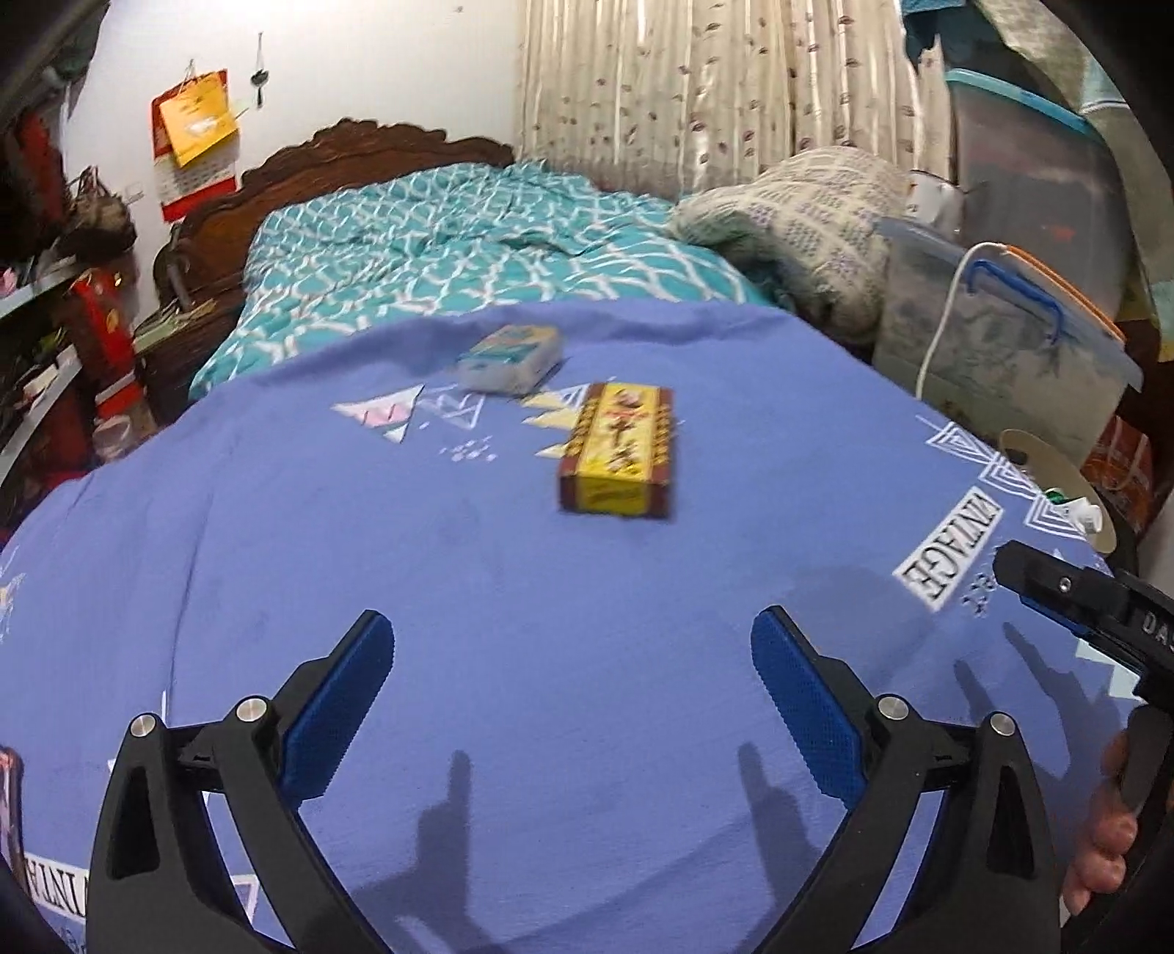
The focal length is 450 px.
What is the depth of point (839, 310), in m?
0.57
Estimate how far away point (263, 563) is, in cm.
21.1
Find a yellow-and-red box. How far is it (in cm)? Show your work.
Position in the image: (621, 448)
Endpoints: (562, 447), (672, 453)
Span in the image = sqrt((672 - 562)^2 + (453 - 447)^2) = 110 px
True span: about 6.2 cm
Distance from the camera = focal length * true span / span in the image = 450 * 6.2 / 110 = 25.4 cm
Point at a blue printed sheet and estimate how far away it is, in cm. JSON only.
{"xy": [441, 558], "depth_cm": 22.0}
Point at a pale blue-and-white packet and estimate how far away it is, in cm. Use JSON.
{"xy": [511, 357], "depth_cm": 35.7}
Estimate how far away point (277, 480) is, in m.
0.27
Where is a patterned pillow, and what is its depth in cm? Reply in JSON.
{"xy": [793, 213], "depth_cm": 55.3}
